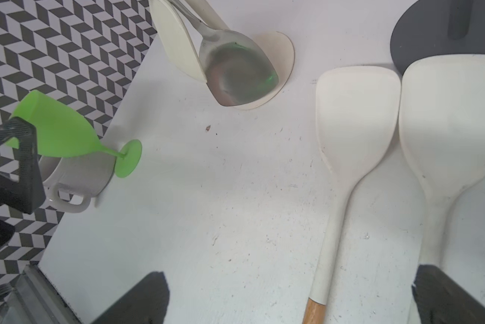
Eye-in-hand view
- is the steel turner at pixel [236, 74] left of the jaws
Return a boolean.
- True
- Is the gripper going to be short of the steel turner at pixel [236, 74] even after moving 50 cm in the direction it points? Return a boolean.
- False
